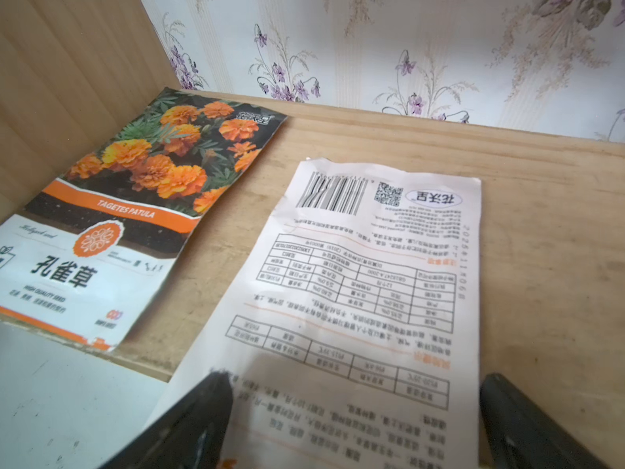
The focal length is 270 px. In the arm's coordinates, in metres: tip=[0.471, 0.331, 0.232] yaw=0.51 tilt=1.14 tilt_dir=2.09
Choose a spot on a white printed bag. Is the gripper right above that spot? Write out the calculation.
White printed bag: pixel (362, 287)
Going straight down, the gripper lands at: (351, 390)
Offset right in the image ≈ 0.005 m
Offset up in the image ≈ 0.040 m
Image right, in the arm's axes = (cos(yaw), sin(yaw)) = (cos(0.51), sin(0.51)) = (0.873, 0.488)
Image up, in the arm's axes = (-sin(yaw), cos(yaw)) = (-0.488, 0.873)
Move = offset right · image right + offset up · image up = 0.005 · (0.873, 0.488) + 0.040 · (-0.488, 0.873) = (-0.015, 0.037) m
Goal = tip + move = (0.471, 0.331) + (-0.015, 0.037) = (0.456, 0.368) m
Distance to move = √((-0.015)² + 0.037²) = 0.040 m
Lined up (within 0.02 m)? 0.040 ≥ 0.02, so no
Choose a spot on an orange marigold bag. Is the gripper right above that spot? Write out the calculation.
Orange marigold bag: pixel (131, 196)
Going straight down, the gripper lands at: (351, 390)
Offset right in the image ≈ -0.131 m
Offset up in the image ≈ 0.096 m
Image right, in the arm's axes = (cos(yaw), sin(yaw)) = (cos(0.51), sin(0.51)) = (0.873, 0.488)
Image up, in the arm's axes = (-sin(yaw), cos(yaw)) = (-0.488, 0.873)
Move = offset right · image right + offset up · image up = -0.131 · (0.873, 0.488) + 0.096 · (-0.488, 0.873) = (-0.161, 0.020) m
Goal = tip + move = (0.471, 0.331) + (-0.161, 0.020) = (0.310, 0.351) m
Distance to move = √((-0.161)² + 0.020²) = 0.162 m
Lined up (within 0.02 m)? 0.162 ≥ 0.02, so no
